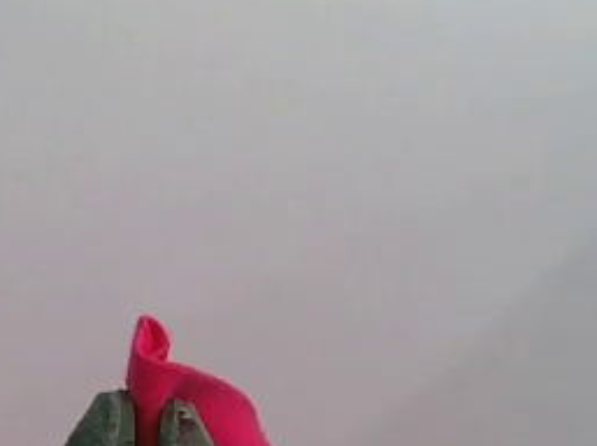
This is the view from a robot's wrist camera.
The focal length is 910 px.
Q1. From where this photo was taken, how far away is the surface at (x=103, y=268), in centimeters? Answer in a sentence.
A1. In this image, the depth of the surface at (x=103, y=268) is roughly 51.9 cm.

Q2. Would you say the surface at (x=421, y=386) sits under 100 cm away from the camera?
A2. Yes

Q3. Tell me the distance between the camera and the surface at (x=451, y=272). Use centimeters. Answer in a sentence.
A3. In camera coordinates, the surface at (x=451, y=272) has a depth of 67.7 cm.

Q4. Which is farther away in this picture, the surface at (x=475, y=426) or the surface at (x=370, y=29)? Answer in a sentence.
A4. Comparing how far the surface at (x=475, y=426) and the surface at (x=370, y=29) are from the camera, the farther is the surface at (x=475, y=426).

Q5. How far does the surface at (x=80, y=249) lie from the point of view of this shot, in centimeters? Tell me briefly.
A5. The depth of the surface at (x=80, y=249) is 50.8 cm.

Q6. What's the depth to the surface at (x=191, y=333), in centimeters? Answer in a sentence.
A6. Measured from the camera, the surface at (x=191, y=333) is 56.2 cm away.

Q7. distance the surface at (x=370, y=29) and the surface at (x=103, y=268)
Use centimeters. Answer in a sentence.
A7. Taking depth into account, the surface at (x=370, y=29) and the surface at (x=103, y=268) are 22.8 cm apart.

